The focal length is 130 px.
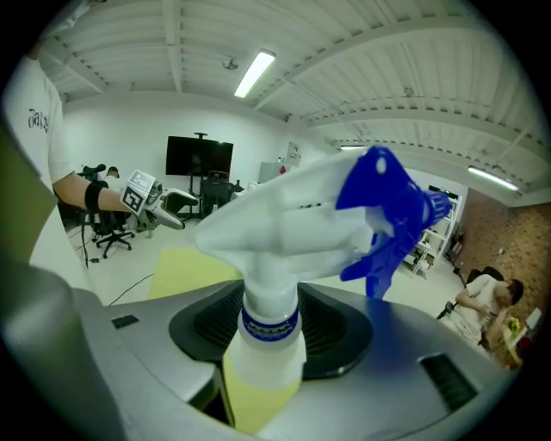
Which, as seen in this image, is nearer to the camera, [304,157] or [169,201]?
[169,201]

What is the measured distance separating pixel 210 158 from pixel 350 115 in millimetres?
2889

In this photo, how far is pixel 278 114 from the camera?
2690 millimetres

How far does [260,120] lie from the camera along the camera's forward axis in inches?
101.50

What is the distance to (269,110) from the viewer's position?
2.570m

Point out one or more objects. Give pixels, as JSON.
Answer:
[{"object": "spray bottle", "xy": [269, 258]}]

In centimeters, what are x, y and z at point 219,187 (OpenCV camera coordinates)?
(-78.9, -47.3, 185.5)

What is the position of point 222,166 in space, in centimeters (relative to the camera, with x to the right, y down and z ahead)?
(-96.6, -102.8, 238.3)

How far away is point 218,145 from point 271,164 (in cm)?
113.7

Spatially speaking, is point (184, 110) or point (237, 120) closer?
point (184, 110)

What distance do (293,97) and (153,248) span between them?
139.63 inches

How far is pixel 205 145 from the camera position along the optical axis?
81.91 inches

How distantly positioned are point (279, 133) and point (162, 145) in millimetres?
2613

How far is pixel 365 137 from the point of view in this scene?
2693 millimetres

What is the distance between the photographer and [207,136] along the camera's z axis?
2238mm

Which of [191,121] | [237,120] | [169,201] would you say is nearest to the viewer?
[169,201]

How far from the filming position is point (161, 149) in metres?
1.910

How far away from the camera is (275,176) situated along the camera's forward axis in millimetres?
2711
